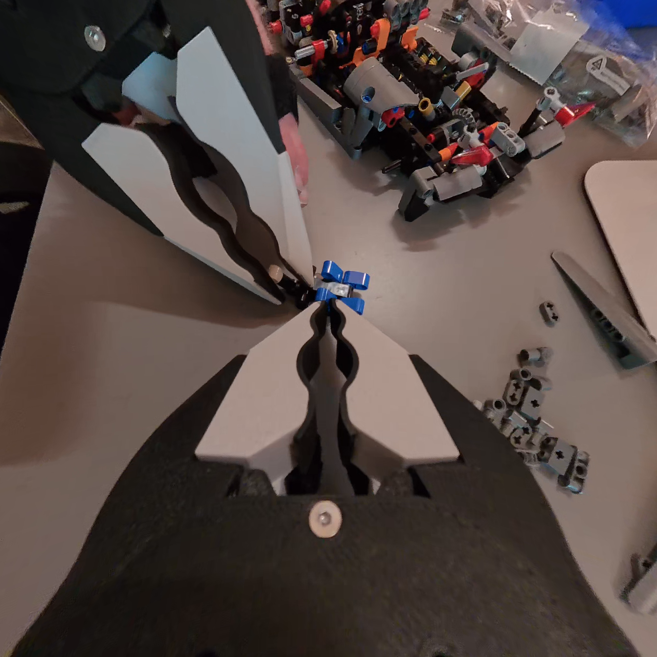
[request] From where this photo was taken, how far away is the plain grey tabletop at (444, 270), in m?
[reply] 0.185 meters
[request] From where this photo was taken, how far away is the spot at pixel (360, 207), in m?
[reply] 0.196 meters
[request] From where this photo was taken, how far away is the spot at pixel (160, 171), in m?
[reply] 0.114 meters
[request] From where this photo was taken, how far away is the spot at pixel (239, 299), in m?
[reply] 0.169 meters
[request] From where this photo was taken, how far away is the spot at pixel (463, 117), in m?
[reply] 0.190 meters
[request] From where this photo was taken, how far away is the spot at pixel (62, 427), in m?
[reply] 0.140 meters
